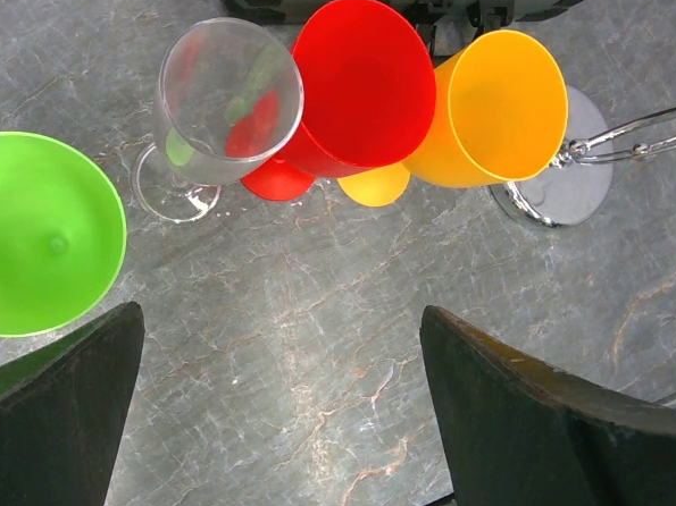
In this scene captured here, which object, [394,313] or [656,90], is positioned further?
[656,90]

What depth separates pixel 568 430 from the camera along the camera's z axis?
0.246ft

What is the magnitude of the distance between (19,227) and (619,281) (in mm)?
553

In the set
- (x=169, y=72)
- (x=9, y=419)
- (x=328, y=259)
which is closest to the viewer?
(x=9, y=419)

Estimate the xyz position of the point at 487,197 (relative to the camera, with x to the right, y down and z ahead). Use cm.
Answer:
(13.9, -5.2, 47.8)

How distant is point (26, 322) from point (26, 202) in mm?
99

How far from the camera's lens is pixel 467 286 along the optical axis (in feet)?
1.531

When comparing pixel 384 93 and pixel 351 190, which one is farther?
pixel 351 190

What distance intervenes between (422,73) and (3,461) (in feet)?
0.818

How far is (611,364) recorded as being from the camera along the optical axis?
0.536m

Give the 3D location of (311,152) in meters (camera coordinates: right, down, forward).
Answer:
(-0.014, -0.050, 0.247)

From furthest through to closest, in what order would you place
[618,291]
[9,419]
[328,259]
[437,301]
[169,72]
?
1. [618,291]
2. [437,301]
3. [328,259]
4. [169,72]
5. [9,419]

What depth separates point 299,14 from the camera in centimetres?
37.9

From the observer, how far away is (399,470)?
17.11 inches

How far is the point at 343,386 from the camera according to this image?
0.415 meters

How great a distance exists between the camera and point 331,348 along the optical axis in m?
0.412

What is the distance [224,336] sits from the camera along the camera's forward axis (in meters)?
0.376

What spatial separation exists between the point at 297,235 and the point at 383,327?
0.111 metres

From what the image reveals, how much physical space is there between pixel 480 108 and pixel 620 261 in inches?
12.10

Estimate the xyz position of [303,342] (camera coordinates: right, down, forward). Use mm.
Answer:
(-29, 73, 402)

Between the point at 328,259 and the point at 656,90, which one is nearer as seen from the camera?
the point at 328,259

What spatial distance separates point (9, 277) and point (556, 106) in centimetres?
32.3

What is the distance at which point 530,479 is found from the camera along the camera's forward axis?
0.086 metres
